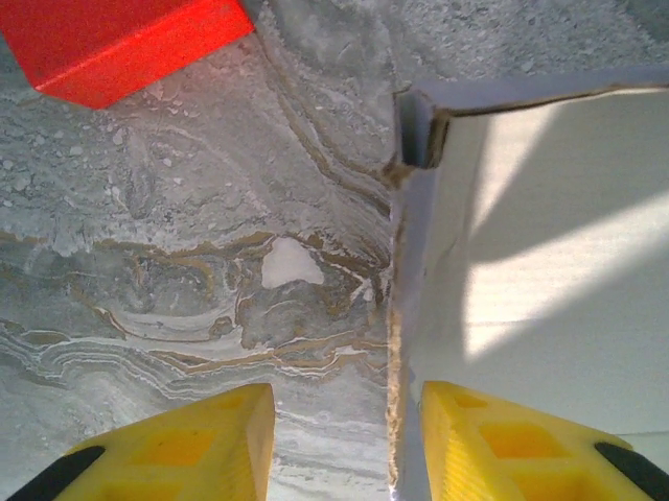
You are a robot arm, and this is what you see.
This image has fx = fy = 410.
In order to be centred horizontally, the paper box @ 544,261 would have to be shifted to the left.
In this photo, the way the paper box @ 544,261 must go, left or right, to reach the red block @ 116,37 is left.
The vertical direction in the picture that takes the red block @ 116,37 to the paper box @ 544,261 is down.
